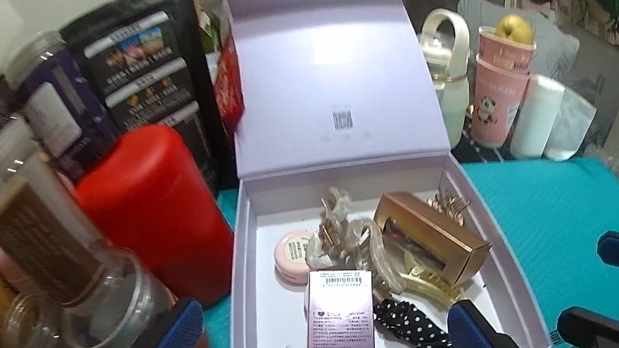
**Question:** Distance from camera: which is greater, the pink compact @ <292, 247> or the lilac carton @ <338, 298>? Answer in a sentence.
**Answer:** Between the pink compact @ <292, 247> and the lilac carton @ <338, 298>, the one lying at greater depth is the pink compact.

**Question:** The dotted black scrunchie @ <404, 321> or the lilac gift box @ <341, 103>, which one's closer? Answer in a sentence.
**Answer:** From the camera's viewpoint, the closer of the lilac gift box @ <341, 103> and the dotted black scrunchie @ <404, 321> is the dotted black scrunchie.

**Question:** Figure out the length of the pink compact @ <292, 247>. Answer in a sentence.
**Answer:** The estimated length of the pink compact @ <292, 247> is 48 mm.

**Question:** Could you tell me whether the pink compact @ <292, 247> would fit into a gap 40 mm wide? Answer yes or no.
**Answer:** Yes

